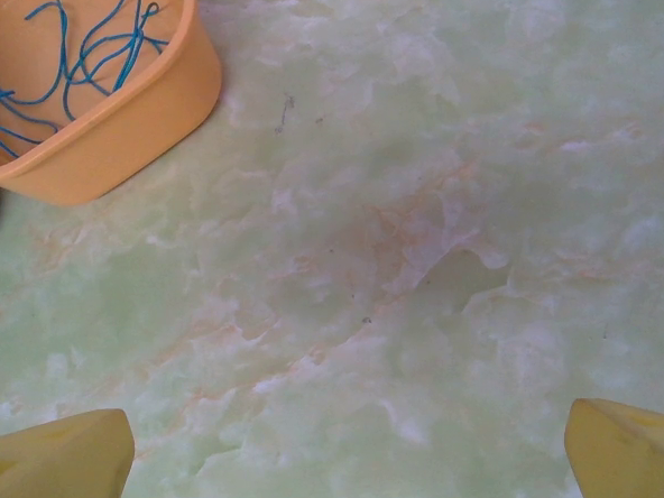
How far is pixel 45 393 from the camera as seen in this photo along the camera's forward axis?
244 millimetres

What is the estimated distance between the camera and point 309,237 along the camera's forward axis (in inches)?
9.53

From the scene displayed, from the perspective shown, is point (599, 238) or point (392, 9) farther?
point (392, 9)

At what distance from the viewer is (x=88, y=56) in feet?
0.996

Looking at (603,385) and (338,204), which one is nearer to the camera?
(603,385)

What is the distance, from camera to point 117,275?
10.11 inches

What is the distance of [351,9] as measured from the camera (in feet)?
0.920

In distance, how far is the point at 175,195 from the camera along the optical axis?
265 millimetres

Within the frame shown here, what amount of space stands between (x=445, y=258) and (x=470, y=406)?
0.240ft

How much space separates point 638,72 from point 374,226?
0.168m

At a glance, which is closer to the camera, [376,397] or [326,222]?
[376,397]

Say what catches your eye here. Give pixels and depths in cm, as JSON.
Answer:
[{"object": "orange oval plastic tray", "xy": [123, 119], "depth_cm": 22.1}]

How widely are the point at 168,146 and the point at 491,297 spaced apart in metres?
0.203

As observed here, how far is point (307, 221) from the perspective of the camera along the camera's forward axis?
245 millimetres

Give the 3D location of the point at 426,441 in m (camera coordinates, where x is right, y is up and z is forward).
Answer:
(0.045, -0.091, 0.203)

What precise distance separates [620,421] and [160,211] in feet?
0.815

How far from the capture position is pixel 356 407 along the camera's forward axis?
213 millimetres

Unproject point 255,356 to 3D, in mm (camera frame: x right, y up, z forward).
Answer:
(-40, -56, 229)
